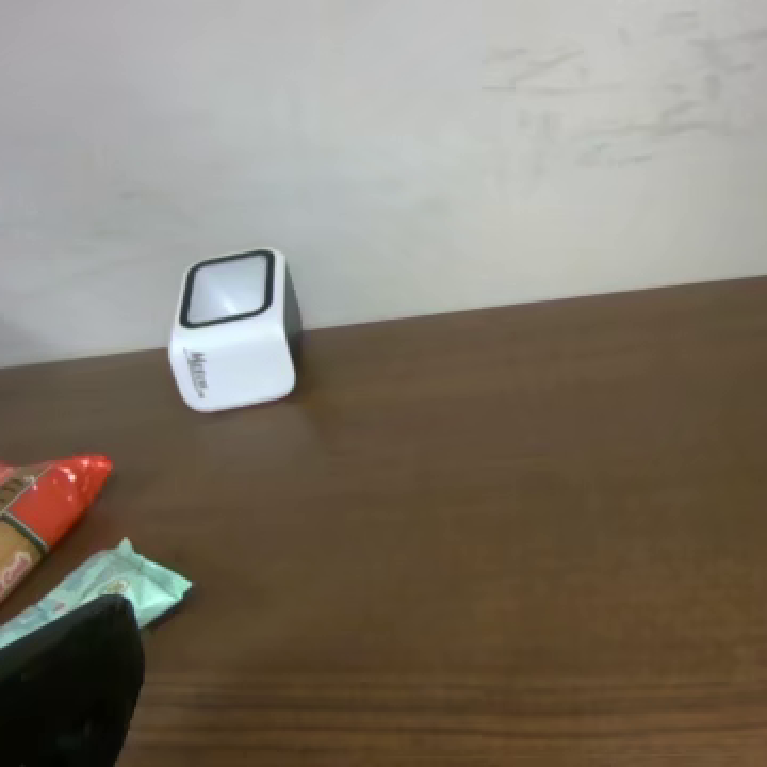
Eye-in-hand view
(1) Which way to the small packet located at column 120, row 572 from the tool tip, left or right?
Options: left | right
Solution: left
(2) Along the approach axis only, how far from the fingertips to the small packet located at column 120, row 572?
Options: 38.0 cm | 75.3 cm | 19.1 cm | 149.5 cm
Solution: 19.1 cm
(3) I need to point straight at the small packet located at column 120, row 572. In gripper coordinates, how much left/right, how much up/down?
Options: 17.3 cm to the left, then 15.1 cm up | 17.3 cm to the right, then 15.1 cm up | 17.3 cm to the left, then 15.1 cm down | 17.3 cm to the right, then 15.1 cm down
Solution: 17.3 cm to the left, then 15.1 cm down
